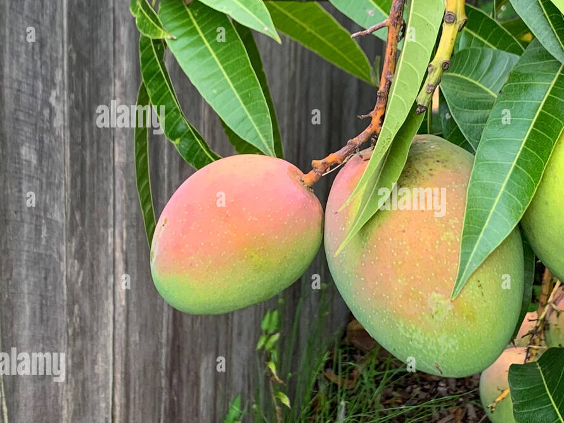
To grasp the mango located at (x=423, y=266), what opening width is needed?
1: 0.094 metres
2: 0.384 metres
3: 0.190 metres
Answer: 1
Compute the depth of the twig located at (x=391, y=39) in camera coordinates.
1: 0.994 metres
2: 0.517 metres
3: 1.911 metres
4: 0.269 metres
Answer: 2
